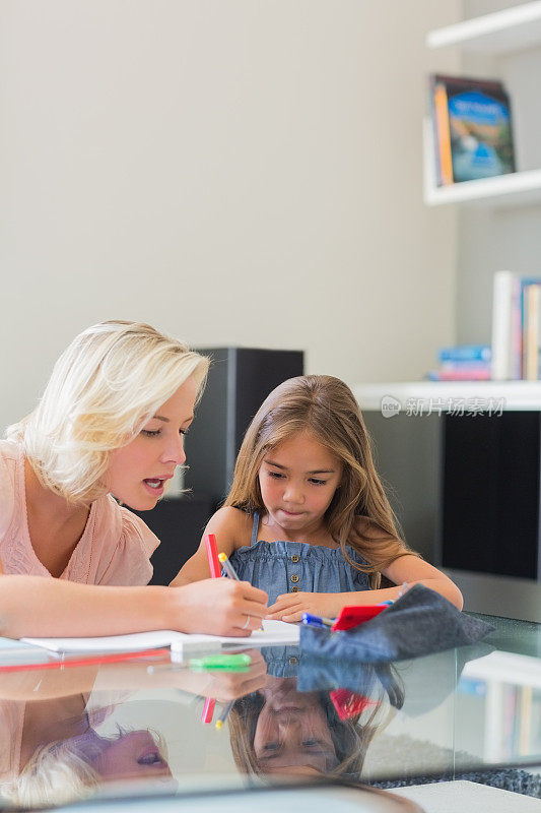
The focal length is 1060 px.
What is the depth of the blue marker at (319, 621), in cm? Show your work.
Edge pixels: (301, 617), (332, 626)
True span parallel to the image plane ≈ 3.0 cm
Span in the image = √((332 − 301)² + (626 − 617)²) = 32 px
Distance = focal length × true span / span in the image = 1060 × 3.0 / 32 = 99.4 cm
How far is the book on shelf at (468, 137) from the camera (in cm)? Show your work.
Edge pixels: (468, 77), (468, 182)
True span parallel to the image plane ≈ 28.9 cm
Span in the image = 182 − 77 = 105 px
Distance = focal length × true span / span in the image = 1060 × 28.9 / 105 = 291.8 cm
